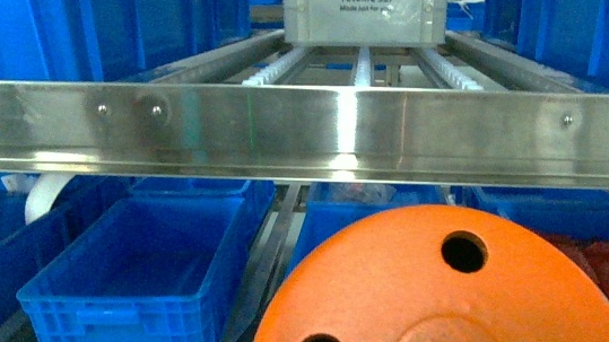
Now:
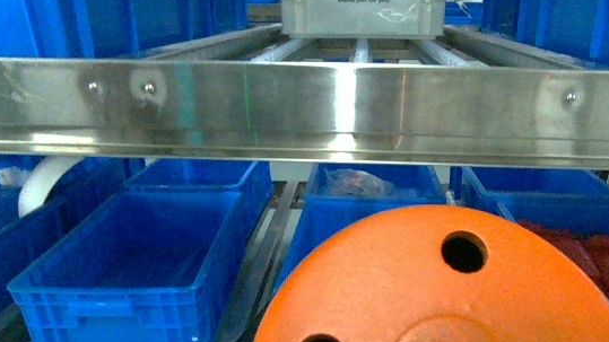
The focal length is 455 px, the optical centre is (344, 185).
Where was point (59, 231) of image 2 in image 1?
[65, 238]
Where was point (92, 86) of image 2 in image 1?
[101, 108]
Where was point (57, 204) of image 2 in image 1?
[63, 211]
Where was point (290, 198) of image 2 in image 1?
[293, 201]
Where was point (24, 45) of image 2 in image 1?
[35, 66]
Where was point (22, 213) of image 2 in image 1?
[28, 220]
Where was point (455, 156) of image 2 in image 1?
[456, 175]
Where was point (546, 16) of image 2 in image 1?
[546, 29]
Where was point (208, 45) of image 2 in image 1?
[212, 60]
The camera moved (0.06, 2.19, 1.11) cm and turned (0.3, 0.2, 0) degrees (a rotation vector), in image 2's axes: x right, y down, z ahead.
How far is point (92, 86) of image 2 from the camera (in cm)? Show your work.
Match in image 1: (101, 108)
Lens distortion: small
Corrected for the turn = (101, 108) rotated by (-0.3, -0.2, 0) degrees = (99, 110)
Shift in y = 110 − 86 = 24 px
Pixels from centre = 110 − 185 = -75 px
Depth = (focal length × move down − pixels from centre × move ahead) / shift = (455 × 2.19 − (-75) × 1.11) / 24 = (996.45 − (-83.25)) / 24 = 1079.7 / 24 = 45.0 cm
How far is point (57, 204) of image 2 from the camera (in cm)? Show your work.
Match in image 1: (63, 211)
Lens distortion: small
Corrected for the turn = (63, 211) rotated by (-0.3, -0.2, 0) degrees = (61, 213)
Shift in y = 213 − 204 = 9 px, too small to triangulate
Depth by eye ≈ 107.8 cm
